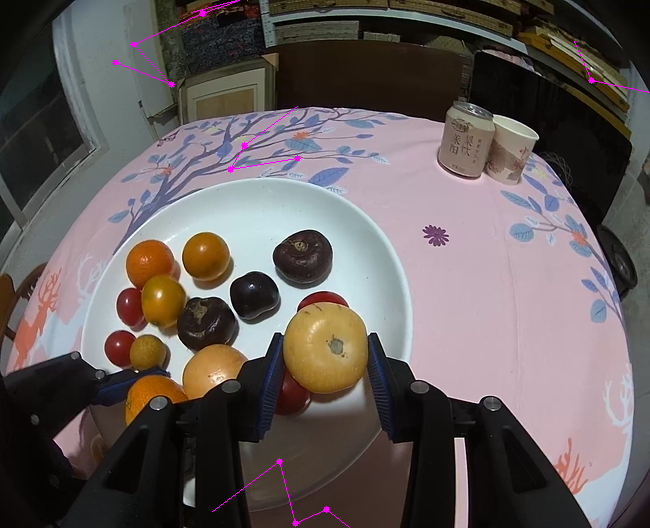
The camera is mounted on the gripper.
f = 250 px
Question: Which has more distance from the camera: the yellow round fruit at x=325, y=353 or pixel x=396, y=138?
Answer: Pixel x=396, y=138

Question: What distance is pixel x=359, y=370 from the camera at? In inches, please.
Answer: 4.2 in

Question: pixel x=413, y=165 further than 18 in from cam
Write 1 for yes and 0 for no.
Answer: 0

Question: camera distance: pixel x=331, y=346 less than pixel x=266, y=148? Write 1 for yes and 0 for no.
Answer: 1

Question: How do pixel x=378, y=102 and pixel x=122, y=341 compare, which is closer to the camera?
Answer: Pixel x=122, y=341

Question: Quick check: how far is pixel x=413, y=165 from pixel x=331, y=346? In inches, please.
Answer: 10.7 in

